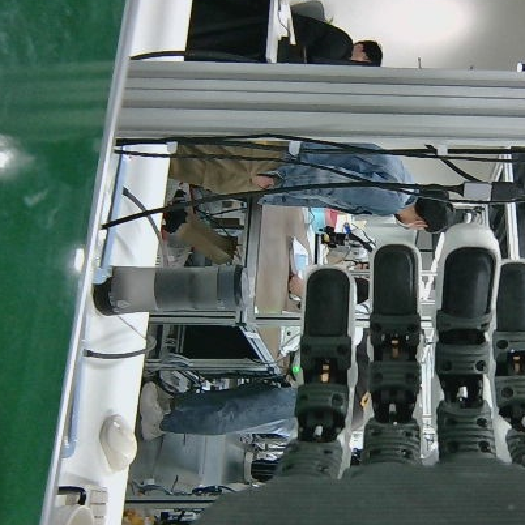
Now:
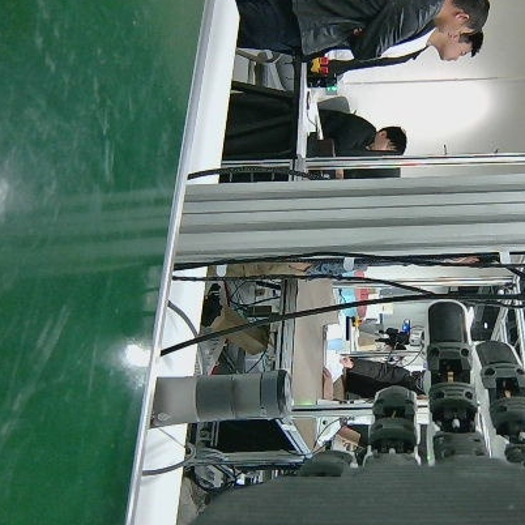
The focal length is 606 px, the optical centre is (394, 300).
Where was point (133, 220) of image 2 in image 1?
[76, 69]
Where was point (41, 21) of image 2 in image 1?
out of view
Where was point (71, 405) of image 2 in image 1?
[19, 219]
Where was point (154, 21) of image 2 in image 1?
out of view
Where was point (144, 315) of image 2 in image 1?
[88, 161]
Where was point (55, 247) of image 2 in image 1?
[1, 75]
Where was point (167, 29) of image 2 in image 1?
out of view
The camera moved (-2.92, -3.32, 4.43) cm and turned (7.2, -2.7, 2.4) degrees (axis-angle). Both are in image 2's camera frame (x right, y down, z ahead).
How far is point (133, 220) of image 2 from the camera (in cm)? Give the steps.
In image 1: (76, 69)
Lens distortion: small
With the camera's turn undone = (76, 69) rotated by (-7.2, 2.7, -2.4) degrees = (115, 169)
Disparity in y = 169 − 220 = -51 px
Pixels from centre = 169 − 300 = -131 px
Depth = (focal length × move down − pixels from centre × move ahead) / disparity = (606 × (-3.32) − (-131) × 4.43) / (-51) = (-2011.92 − (-580.33)) / (-51) = -1431.59 / (-51) = 28.1 cm
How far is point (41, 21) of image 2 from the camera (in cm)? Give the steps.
In image 1: out of view, so can't triangulate
Estimated depth ≈ 19.7 cm
